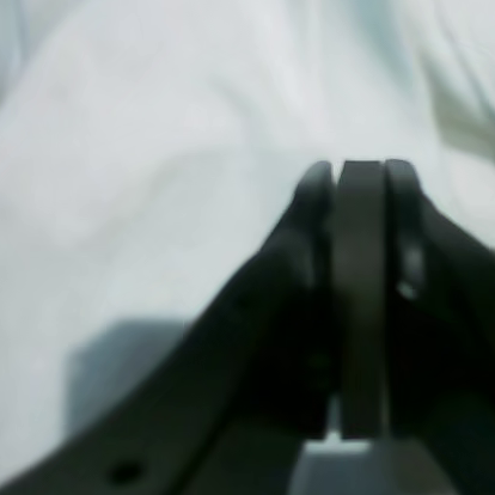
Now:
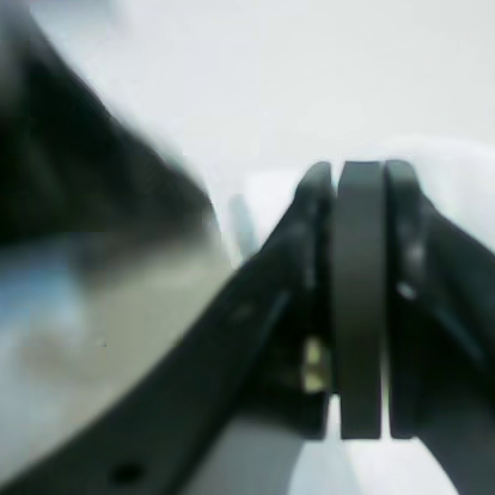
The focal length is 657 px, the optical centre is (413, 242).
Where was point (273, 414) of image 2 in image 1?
on the gripper
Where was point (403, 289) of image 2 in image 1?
on the gripper
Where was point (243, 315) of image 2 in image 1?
on the gripper
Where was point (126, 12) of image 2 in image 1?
out of view
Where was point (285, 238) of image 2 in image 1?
on the gripper
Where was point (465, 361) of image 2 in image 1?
on the gripper
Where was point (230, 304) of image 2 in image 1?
on the gripper
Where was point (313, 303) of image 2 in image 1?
on the gripper
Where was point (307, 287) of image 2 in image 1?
on the gripper
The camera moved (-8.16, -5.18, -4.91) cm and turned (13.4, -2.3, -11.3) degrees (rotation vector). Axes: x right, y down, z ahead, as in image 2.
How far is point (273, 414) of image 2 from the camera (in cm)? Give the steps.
Match in image 1: it moves with the camera, so can't triangulate
Estimated depth: about 8.2 cm
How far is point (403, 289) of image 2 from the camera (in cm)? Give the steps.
Match in image 1: it moves with the camera, so can't triangulate
Estimated depth: about 9.2 cm
